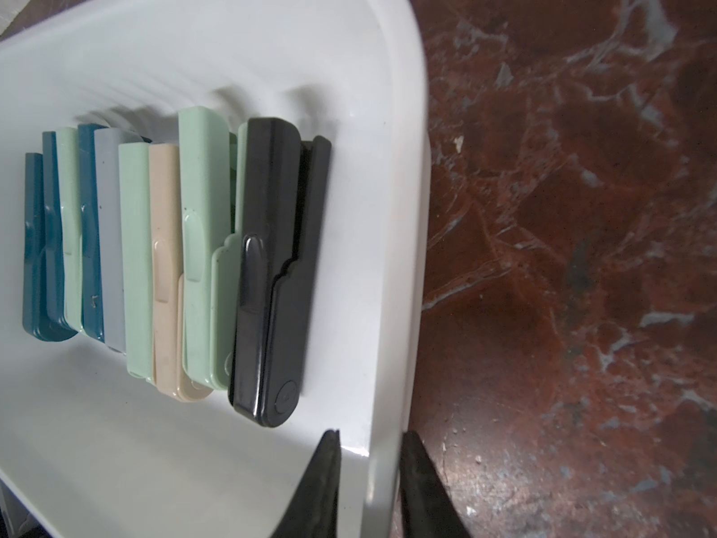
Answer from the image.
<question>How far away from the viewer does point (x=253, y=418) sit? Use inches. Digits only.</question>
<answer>6.1</answer>
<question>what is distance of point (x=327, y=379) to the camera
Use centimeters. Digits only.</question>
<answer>16.8</answer>
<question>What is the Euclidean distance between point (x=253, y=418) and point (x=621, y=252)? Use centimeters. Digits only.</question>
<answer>17.5</answer>
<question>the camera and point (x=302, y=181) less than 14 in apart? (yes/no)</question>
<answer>yes</answer>
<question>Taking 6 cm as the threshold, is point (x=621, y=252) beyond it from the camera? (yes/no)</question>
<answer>yes</answer>
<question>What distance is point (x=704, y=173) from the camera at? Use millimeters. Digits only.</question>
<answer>99</answer>
